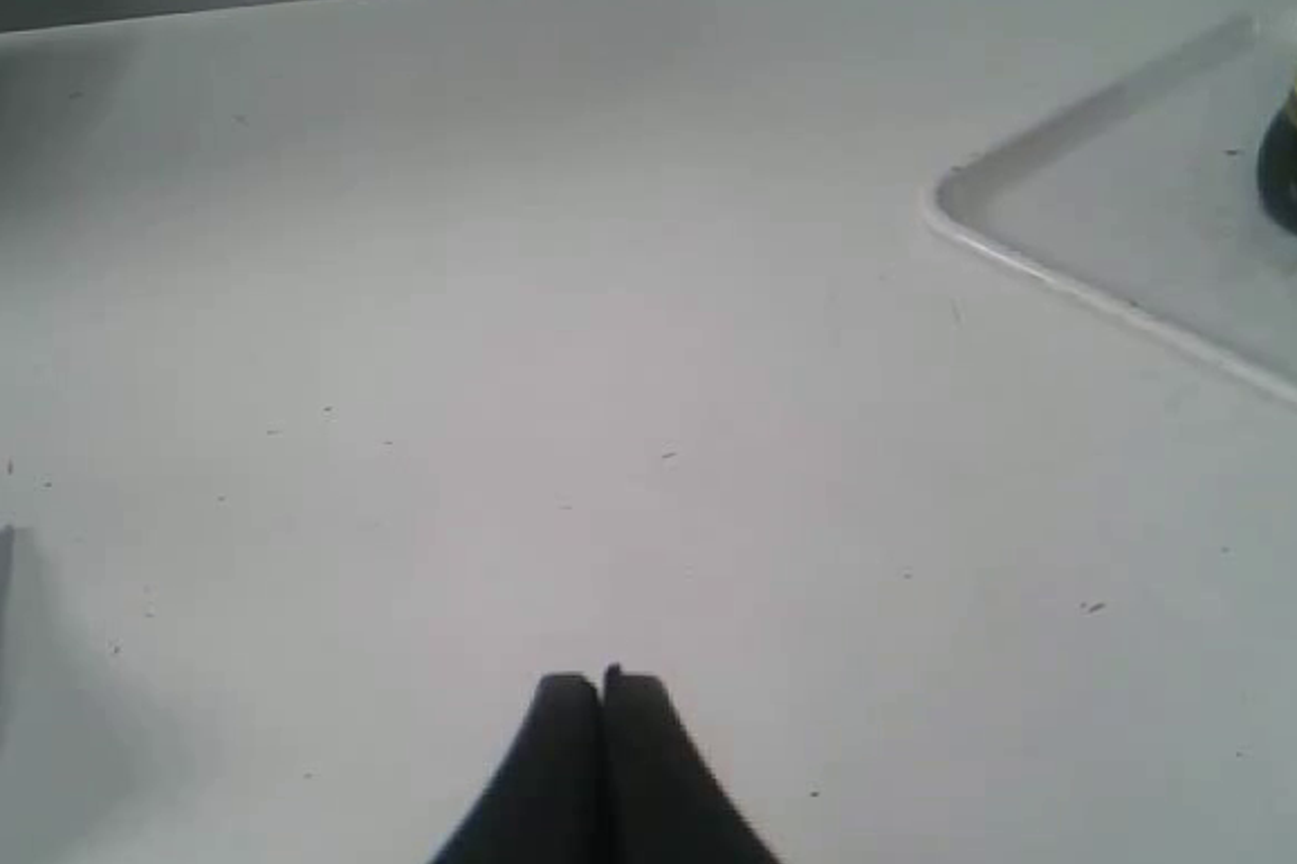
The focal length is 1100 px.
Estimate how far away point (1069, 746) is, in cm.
25.8
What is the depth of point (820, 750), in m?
0.26
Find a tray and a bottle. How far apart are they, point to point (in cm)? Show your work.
Tray: pixel (1120, 200), depth ≈ 42.8 cm
Bottle: pixel (1286, 144), depth ≈ 39.0 cm
Offset in the image plane ≈ 4.1 cm
Depth offset = 42.8 - 39.0 = 3.8 cm
Total distance = √(offset in the image plane² + depth offset²) = √(4.1² + 3.8²) = 5.6 cm
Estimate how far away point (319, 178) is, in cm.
49.5
